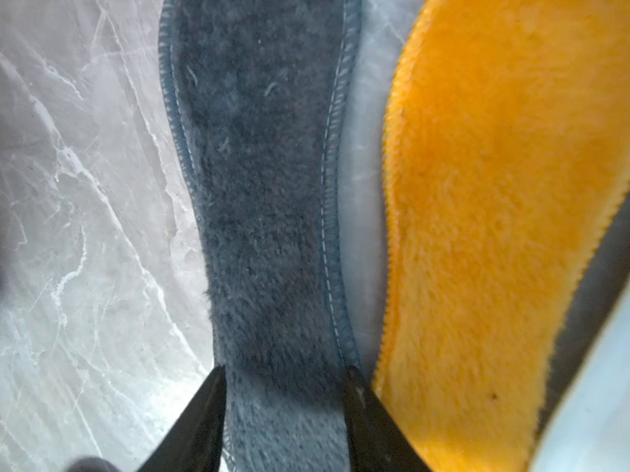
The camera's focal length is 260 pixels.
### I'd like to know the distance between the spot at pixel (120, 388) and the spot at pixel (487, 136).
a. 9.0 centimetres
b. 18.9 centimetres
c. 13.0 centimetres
b

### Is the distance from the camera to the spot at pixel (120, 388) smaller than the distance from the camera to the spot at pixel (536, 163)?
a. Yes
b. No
b

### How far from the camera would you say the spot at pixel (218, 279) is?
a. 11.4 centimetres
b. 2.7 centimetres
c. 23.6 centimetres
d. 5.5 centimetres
a

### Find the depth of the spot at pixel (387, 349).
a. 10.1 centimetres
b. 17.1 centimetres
a

